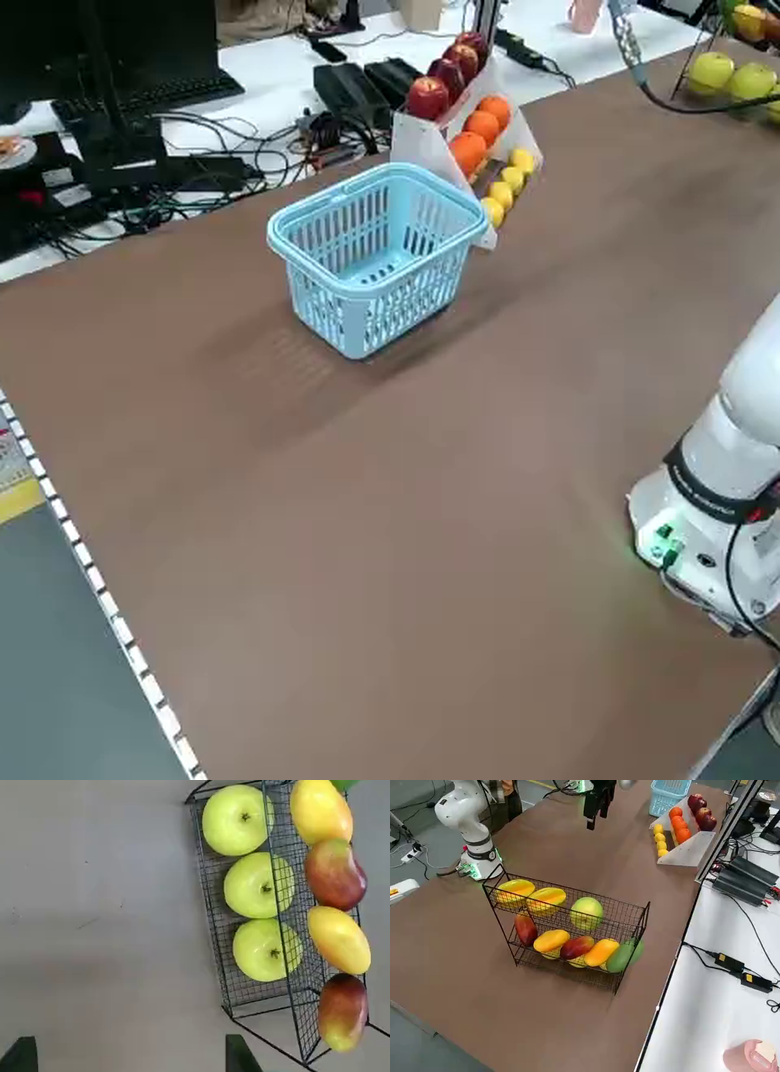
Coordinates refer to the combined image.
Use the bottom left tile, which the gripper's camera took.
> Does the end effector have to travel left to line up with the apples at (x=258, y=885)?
No
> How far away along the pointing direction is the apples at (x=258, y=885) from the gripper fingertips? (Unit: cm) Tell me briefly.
About 36.3 centimeters, forward only.
